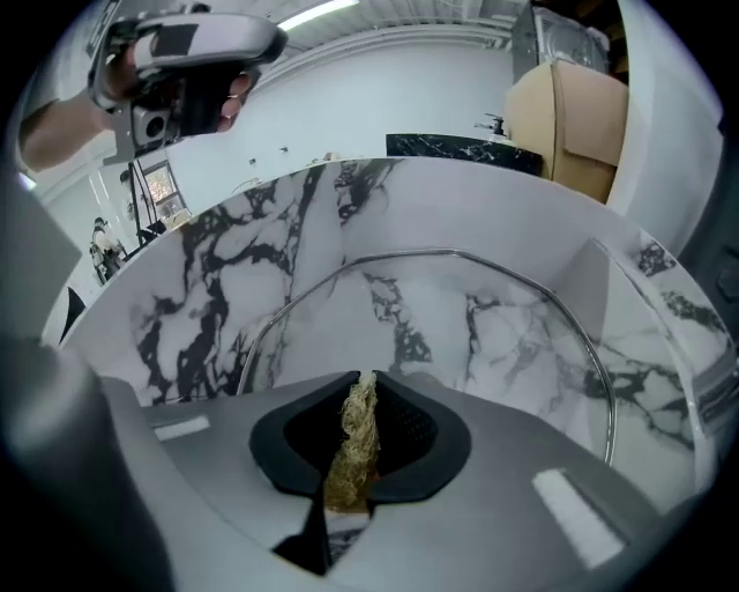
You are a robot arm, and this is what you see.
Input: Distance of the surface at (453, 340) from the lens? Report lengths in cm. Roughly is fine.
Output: 19 centimeters.
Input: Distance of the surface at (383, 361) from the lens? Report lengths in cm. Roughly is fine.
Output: 18 centimeters.
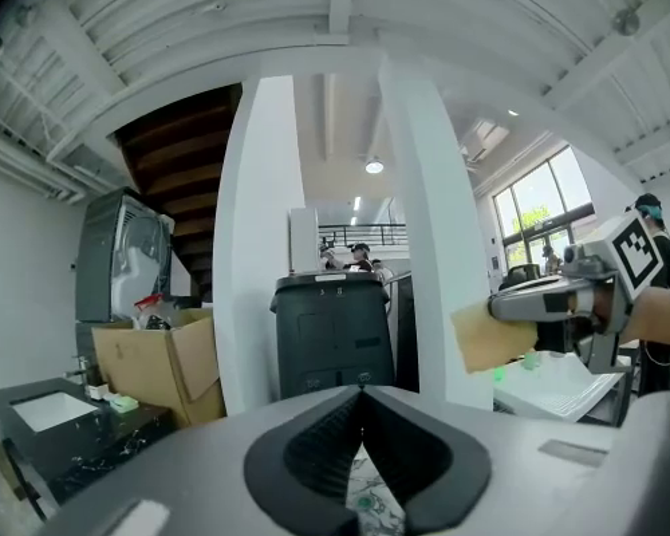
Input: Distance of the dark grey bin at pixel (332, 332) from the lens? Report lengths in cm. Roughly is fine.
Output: 87 centimeters.
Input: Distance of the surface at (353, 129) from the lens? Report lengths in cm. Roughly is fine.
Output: 495 centimeters.
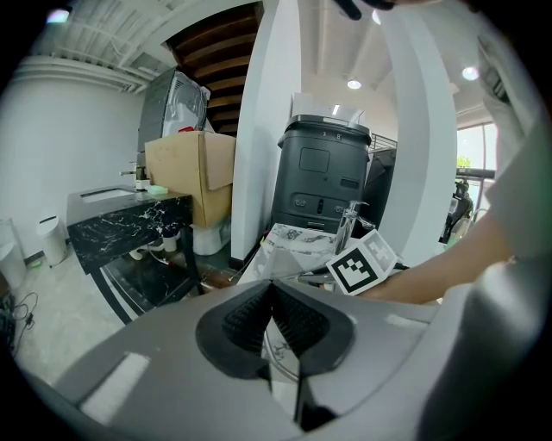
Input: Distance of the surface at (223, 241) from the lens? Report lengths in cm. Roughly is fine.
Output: 113 centimeters.
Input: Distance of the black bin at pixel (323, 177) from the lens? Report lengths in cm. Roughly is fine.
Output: 68 centimeters.
